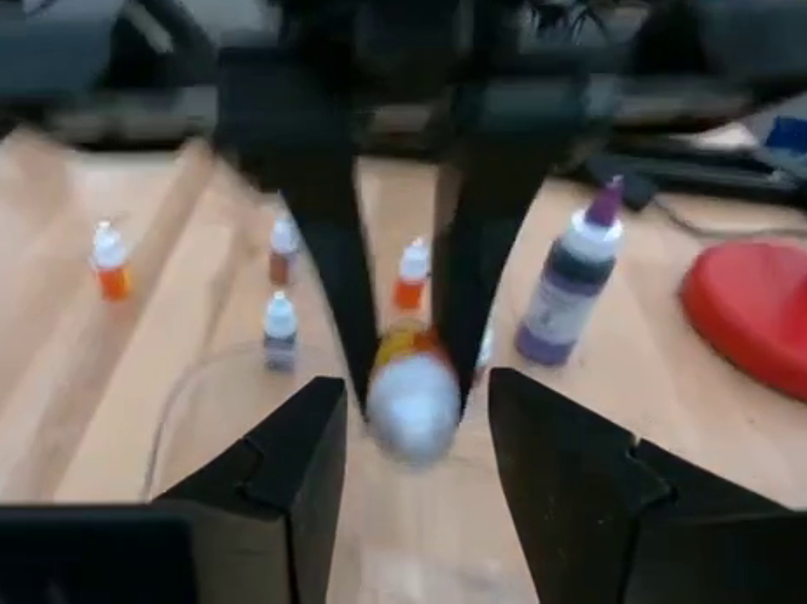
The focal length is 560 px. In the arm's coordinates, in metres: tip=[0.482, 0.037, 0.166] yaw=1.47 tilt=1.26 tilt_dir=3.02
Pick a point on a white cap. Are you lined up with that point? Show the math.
White cap: at (411, 404)
Spot straight below the gripper: (415, 405)
Gap right in the image ≈ -0.001 m
Gap up in the image ≈ 0.001 m
Image right, in the arm's axes = (cos(yaw), sin(yaw)) = (cos(1.47), sin(1.47)) = (0.101, 0.995)
Image up, in the arm's axes = (-sin(yaw), cos(yaw)) = (-0.995, 0.101)
Move = gap right × image right + gap up × image up = -0.001 × (0.101, 0.995) + 0.001 × (-0.995, 0.101) = (-0.001, -0.001) m
Goal = tip + move = (0.482, 0.037) + (-0.001, -0.001) = (0.481, 0.036) m
Length of the move = √((-0.001)² + (-0.001)²) = 0.001 m
Lined up (within 0.02 m)? 0.001 < 0.02, so yes
